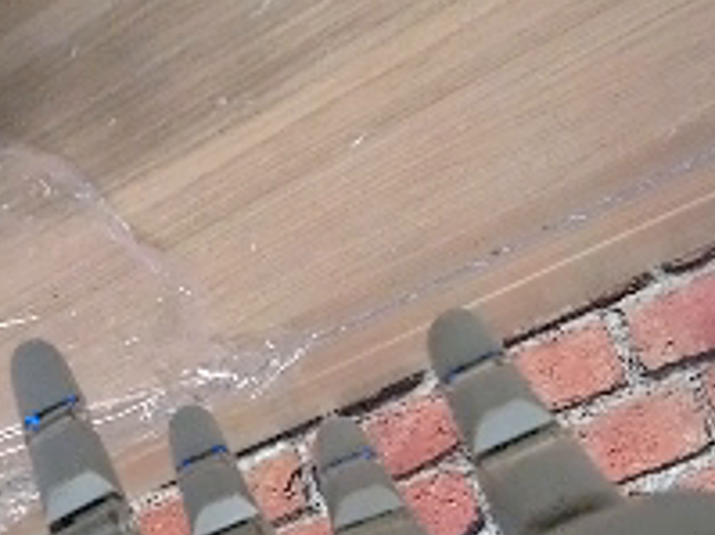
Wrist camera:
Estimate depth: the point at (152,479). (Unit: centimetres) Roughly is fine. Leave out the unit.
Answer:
70
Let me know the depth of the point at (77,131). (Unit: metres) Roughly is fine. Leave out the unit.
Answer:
0.21
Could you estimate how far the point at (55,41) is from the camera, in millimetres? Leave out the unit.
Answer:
183
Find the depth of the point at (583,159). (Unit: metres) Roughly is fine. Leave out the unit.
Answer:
0.43
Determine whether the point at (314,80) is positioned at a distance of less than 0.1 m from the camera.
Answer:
no
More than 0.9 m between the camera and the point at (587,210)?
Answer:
no
